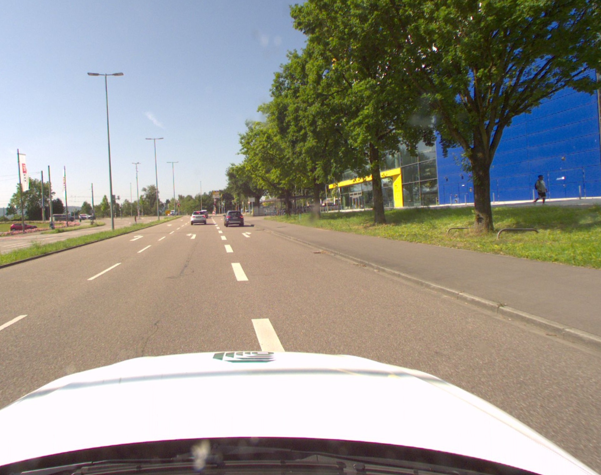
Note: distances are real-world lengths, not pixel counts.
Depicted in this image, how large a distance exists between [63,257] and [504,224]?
1696 cm

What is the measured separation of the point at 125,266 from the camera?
400 inches

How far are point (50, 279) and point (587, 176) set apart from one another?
108 ft

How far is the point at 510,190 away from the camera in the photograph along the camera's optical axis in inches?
1384

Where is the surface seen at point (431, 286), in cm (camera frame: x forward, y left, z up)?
(760, -234, -87)

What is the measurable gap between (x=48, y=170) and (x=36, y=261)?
51.0 metres

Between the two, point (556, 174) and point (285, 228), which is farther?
point (556, 174)

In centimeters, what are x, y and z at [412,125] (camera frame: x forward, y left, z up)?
(1810, -498, 514)

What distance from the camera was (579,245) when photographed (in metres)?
9.60

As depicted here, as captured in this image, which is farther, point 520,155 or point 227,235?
point 520,155

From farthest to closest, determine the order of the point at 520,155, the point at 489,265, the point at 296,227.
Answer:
the point at 520,155 > the point at 296,227 > the point at 489,265

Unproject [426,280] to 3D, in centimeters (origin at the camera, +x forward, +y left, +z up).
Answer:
(778, -231, -79)

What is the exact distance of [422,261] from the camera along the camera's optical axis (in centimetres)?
979

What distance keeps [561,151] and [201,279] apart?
31.3 metres

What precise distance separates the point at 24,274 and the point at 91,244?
30.7ft

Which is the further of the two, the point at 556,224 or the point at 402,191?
the point at 402,191

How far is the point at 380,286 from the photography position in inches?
303

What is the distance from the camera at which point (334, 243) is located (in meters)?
15.0

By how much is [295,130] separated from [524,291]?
16.5 meters

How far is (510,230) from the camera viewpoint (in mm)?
15168

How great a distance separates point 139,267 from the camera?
10.1m

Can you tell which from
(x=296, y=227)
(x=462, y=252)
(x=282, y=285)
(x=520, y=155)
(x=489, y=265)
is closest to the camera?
(x=282, y=285)

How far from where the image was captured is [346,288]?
747cm
